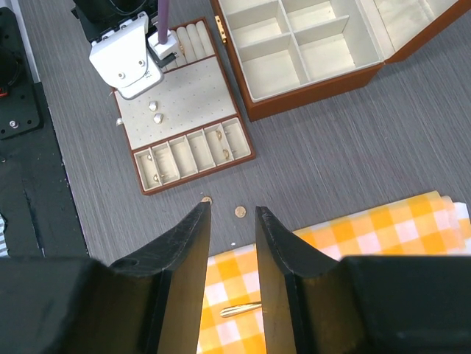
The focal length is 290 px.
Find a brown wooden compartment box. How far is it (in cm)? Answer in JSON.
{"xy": [200, 139], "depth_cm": 39.1}
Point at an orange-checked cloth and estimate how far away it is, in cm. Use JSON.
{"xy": [427, 224], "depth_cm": 36.9}
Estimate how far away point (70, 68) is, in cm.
42.4
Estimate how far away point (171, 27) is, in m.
0.402
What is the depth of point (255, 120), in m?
0.402
